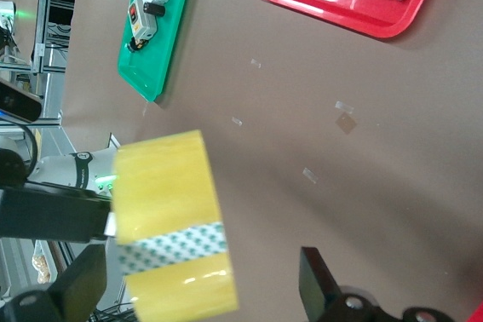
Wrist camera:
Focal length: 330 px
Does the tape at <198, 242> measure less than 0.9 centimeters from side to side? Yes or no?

No.

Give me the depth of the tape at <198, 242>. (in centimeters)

Approximately 21.7 centimeters.

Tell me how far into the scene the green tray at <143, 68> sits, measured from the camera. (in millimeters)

The depth is 984 millimeters.

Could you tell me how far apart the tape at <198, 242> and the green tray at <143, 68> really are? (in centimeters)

Just about 84.4 centimeters.

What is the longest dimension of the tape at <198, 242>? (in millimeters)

close to 71 millimeters

